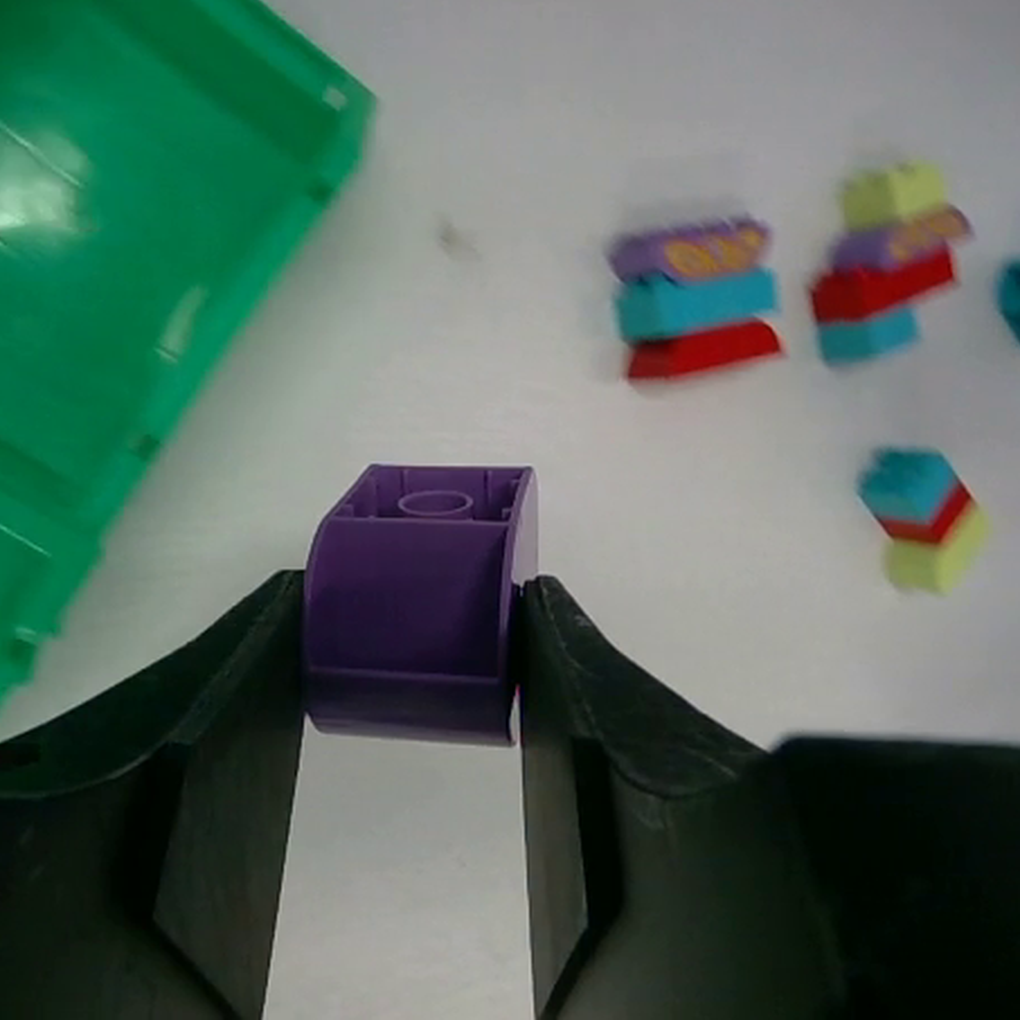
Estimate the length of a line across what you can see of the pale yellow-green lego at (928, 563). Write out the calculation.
True size: about 5.0 cm
Edge pixels: (892, 580), (987, 537)
Size in the image = sqrt((987 - 892)^2 + (580 - 537)^2) = 104 px
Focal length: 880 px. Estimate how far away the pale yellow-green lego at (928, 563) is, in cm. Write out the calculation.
Depth = focal length * true size / size in the image = 880 * 5.0 / 104 = 42.3 cm
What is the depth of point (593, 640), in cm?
11.1
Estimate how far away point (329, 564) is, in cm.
13.2
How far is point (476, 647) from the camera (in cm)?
12.5
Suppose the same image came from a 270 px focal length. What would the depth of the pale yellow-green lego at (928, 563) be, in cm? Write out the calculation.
Depth = focal length * true size / size in the image = 270 * 5.0 / 104 = 13.0 cm
